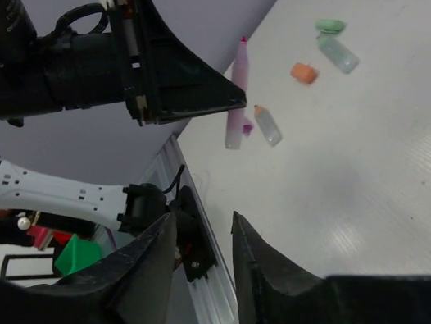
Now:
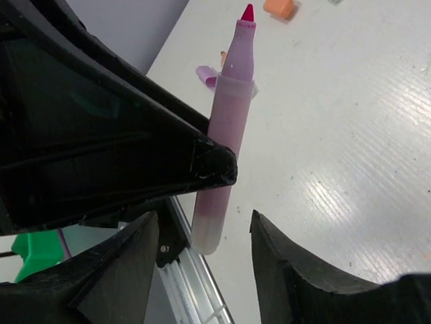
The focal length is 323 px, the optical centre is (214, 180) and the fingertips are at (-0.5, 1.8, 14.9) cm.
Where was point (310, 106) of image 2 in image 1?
[324, 150]
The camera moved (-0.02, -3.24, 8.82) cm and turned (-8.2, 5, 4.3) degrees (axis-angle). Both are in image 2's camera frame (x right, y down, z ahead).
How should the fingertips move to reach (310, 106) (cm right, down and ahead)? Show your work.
Match in image 1: (324, 150)
Lens distortion: small
With the camera's turn undone = (324, 150) rotated by (8.2, -5, -4.3) degrees = (291, 97)
Parallax in x = 291 - 310 = -19 px
Pixels from centre = 291 - 214 = 77 px
Depth = (focal length * move right - pixels from centre * move ahead) / parallax = (323 * (-0.02) - 77 * 8.82) / (-19) = (-6.46 - 679.14) / (-19) = -685.6 / (-19) = 36.1 cm
Right of the camera = (x - centre x) * depth / focal length = (310 - 214) * 36.1 / 323 = 10.7 cm
Down from the camera = (y - centre y) * depth / focal length = (106 - 180) * 36.1 / 323 = -8.3 cm
From the fingertips = (right, down, depth) - fingertips = (10.7, -8.3, 36.1) - (-0.5, 1.8, 14.9) = (11.2, -10.1, 21.2) cm
Between the fingers? no
